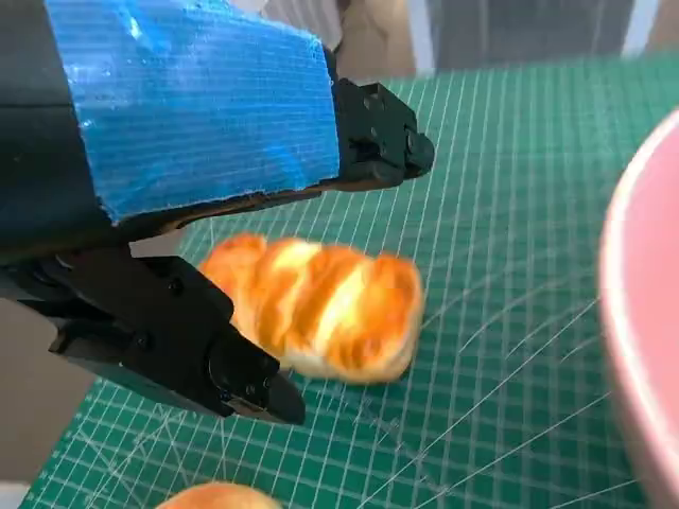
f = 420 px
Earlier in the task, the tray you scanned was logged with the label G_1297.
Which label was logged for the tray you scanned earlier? G_1297
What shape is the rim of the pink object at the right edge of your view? The visible part of its rim is curved.
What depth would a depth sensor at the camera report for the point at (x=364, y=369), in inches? 6.4
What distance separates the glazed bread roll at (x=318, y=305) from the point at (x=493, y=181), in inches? 5.3
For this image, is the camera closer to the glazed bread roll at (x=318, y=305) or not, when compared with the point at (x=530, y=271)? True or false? True
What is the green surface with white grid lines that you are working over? A cutting mat
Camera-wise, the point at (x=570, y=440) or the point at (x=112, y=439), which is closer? point at (x=570, y=440)
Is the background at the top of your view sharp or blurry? Blurry
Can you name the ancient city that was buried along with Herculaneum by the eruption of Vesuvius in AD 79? Pompeii
